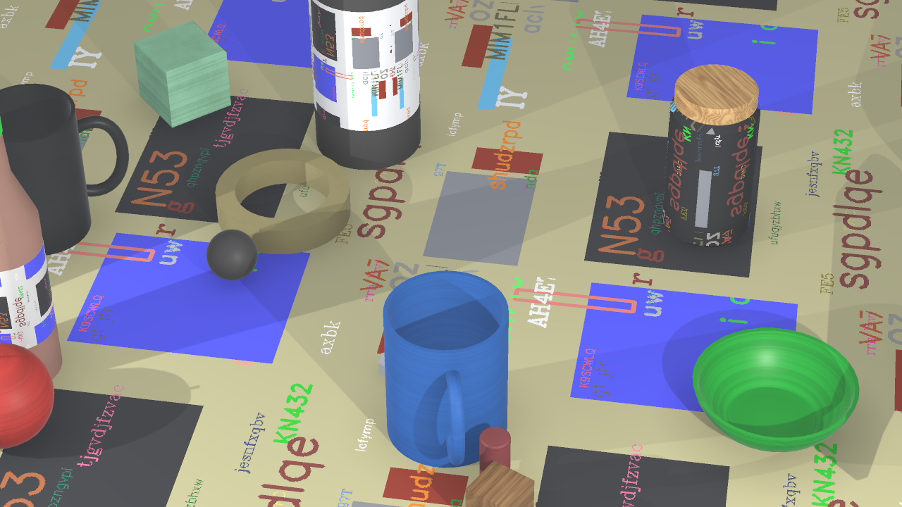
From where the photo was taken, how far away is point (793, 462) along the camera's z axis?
60.56 inches

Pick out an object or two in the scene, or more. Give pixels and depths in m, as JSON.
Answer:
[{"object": "jar", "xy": [711, 155], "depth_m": 1.659}]

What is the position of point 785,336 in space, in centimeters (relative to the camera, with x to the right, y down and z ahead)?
(24.4, 6.1, 159.0)

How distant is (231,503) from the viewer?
1.511 meters

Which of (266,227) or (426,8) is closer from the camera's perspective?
(266,227)

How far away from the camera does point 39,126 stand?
1732 millimetres

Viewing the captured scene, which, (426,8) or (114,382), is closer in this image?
(114,382)

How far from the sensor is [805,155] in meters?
1.815

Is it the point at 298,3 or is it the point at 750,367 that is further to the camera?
the point at 298,3

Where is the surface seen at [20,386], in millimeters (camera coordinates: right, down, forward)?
(-299, 92, 1515)

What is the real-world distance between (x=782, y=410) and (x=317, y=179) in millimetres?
438

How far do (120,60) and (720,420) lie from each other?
0.695 metres

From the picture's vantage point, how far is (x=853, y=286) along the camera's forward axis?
1.685 m

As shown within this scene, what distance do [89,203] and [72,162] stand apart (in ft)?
0.288

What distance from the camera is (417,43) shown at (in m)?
1.765

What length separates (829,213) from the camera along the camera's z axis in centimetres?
175.6

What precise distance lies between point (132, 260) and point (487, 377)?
0.362m

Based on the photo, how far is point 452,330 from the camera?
156.5 cm
